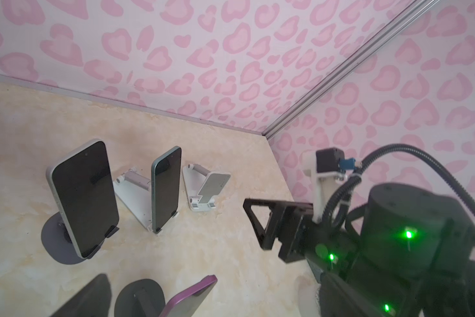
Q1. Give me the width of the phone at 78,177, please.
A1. Around 7.1cm, I'd say.

